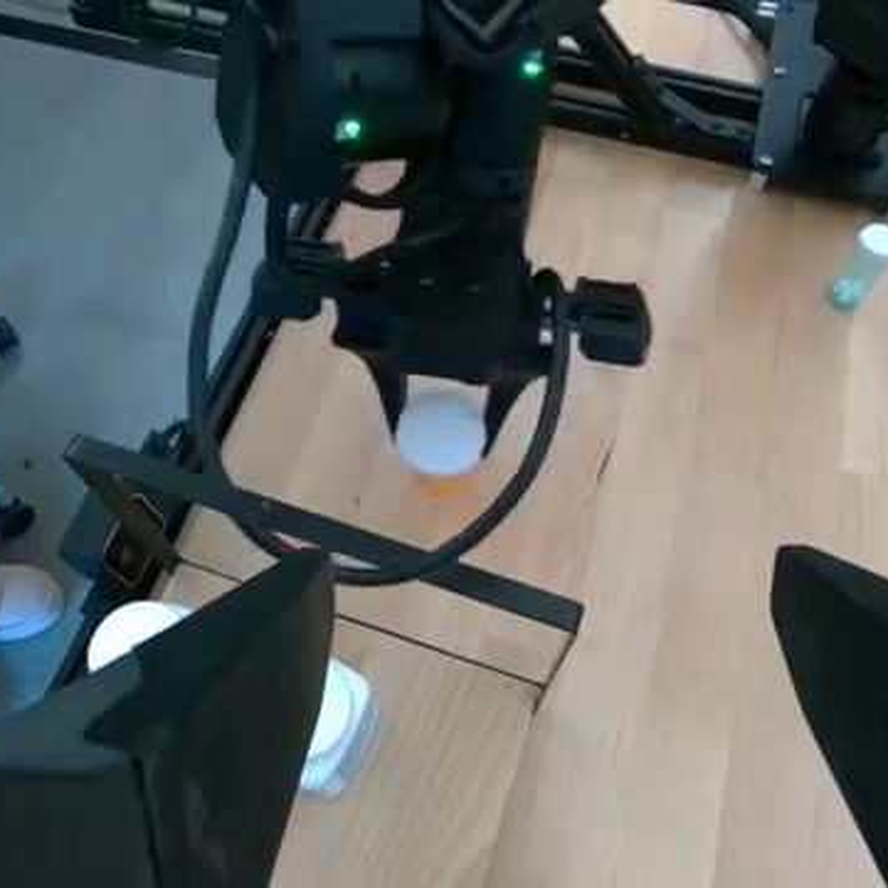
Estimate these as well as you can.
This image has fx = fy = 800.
- Is the fingertip distance to the white cap at column 442, row 420 shorter than 60 cm? (yes/no)
- Yes.
